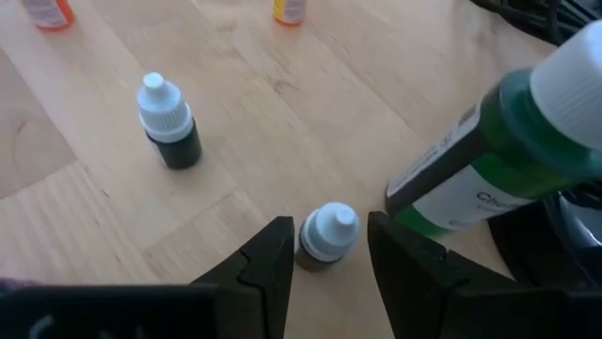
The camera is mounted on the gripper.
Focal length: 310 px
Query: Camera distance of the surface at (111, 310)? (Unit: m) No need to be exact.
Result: The depth is 0.03 metres.
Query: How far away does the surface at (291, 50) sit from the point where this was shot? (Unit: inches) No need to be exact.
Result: Roughly 7 inches.
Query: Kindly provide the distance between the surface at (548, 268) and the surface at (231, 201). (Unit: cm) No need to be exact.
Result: The distance is about 14 centimetres.
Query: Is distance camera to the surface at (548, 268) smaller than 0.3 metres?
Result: yes
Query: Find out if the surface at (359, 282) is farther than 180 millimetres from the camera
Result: no
